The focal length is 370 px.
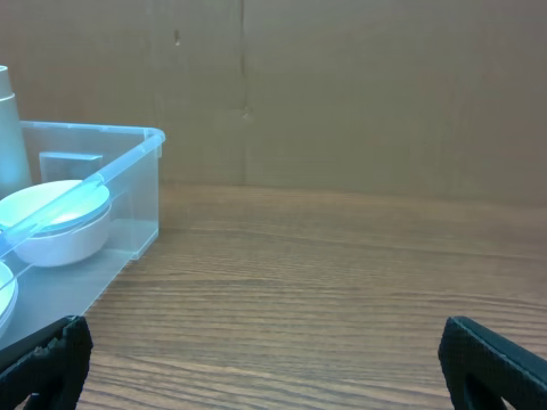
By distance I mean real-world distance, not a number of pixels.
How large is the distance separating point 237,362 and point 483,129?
19.60 inches

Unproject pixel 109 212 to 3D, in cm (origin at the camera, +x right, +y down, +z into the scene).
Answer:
(-15.8, 0.7, 35.1)

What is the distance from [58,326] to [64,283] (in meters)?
0.260

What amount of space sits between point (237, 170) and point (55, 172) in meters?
0.277

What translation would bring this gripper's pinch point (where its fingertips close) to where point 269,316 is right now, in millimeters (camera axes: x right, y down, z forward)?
(0, 74, 267)

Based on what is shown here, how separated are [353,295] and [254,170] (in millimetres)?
307

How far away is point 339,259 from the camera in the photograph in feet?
1.485

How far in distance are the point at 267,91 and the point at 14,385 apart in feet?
1.799

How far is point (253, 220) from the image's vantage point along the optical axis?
537mm

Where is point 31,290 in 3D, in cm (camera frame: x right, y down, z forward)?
(-17.8, 6.3, 26.3)

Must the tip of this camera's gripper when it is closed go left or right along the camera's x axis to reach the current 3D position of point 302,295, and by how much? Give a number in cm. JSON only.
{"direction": "right", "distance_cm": 3.4}

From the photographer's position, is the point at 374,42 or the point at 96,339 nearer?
the point at 96,339

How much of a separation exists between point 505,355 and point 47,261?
29.8 cm

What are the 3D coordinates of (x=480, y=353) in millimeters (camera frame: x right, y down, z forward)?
(44, 32, 80)

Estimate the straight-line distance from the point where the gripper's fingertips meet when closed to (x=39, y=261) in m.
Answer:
0.241

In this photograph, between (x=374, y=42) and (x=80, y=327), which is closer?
(x=80, y=327)

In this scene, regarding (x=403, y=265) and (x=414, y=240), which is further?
(x=414, y=240)

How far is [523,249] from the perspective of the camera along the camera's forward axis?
48.2 centimetres

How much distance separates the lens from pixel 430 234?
513mm

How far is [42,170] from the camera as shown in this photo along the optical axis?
489 millimetres

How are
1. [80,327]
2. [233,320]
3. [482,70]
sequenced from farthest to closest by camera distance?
[482,70]
[233,320]
[80,327]

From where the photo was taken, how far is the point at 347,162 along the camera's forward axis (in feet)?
2.002

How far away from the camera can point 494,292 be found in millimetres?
405

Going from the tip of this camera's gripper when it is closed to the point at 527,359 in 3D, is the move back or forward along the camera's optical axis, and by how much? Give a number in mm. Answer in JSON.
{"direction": "back", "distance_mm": 24}

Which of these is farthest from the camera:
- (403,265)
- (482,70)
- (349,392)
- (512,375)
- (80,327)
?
(482,70)

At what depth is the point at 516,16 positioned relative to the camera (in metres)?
0.499

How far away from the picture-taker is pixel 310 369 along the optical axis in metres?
0.307
